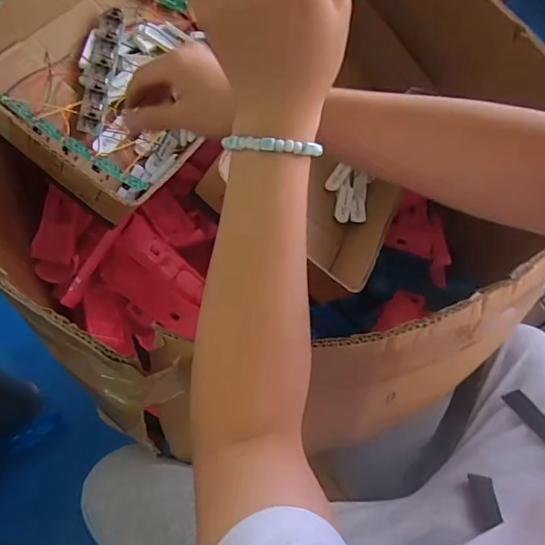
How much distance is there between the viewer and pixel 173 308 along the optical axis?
1.857 ft

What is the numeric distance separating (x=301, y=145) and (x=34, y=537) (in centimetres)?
95.4

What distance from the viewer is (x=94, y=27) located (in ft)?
1.846

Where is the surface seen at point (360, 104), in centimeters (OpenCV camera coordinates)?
(6.5, -12.4, 35.3)

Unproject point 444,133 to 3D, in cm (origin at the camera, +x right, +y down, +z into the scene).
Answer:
(12.2, -9.8, 33.9)

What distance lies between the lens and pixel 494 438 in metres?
0.546

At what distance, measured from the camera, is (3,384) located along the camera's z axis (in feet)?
3.067

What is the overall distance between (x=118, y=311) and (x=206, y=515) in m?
0.354

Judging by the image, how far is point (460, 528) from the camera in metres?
0.443

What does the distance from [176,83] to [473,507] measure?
1.588ft

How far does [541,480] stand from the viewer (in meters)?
0.482

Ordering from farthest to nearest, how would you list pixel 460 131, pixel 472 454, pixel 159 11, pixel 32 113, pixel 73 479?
pixel 73 479, pixel 159 11, pixel 472 454, pixel 32 113, pixel 460 131

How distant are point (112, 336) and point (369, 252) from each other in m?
0.322

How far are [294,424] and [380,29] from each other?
0.639m

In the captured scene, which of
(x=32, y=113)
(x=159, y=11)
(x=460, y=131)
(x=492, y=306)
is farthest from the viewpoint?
(x=159, y=11)

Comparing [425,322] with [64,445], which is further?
[64,445]

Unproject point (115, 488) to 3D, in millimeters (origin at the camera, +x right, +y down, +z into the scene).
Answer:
(-171, 234, 491)

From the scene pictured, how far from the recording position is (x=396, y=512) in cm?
47.1

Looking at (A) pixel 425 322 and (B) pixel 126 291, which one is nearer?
(A) pixel 425 322

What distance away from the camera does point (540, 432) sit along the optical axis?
53.5 centimetres

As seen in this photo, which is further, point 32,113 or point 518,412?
point 518,412

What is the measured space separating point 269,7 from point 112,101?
1.165 ft

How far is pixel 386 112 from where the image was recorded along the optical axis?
0.351m
